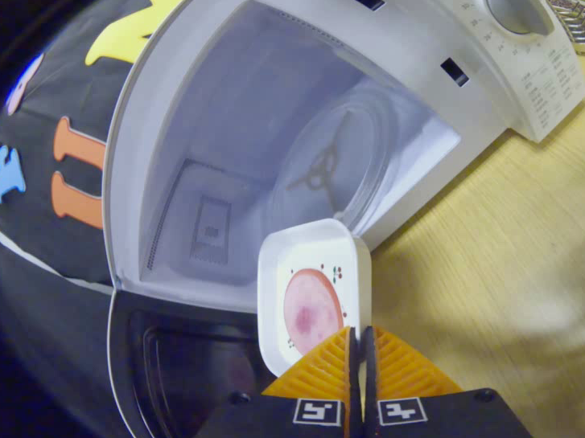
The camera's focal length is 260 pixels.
Work out how far the spot at (384, 406) is from the spot at (481, 328).
A. 136 mm B. 362 mm C. 222 mm D. 83 mm
A
How far back from the lens is the spot at (342, 273)?
A. 175 mm B. 64 mm C. 106 mm
A
What's the depth to the spot at (384, 406)?
A. 59 mm B. 30 mm
A
From the camera, how far is the spot at (486, 114)?
A. 62 mm B. 134 mm
B
What's the spatial distance between the spot at (441, 151) and the spot at (342, 273)?
A. 130 mm B. 485 mm C. 251 mm D. 936 mm
A
what depth is the spot at (302, 211) at
A. 320 mm B. 92 mm C. 171 mm
A
Not the pixel distance, the real one: how far is the spot at (302, 211) from the spot at (486, 114)?
A. 515 mm B. 237 mm
B
Of the spot at (187, 182) and the spot at (441, 151), is the latter farther from the camera?
A. No B. Yes
A
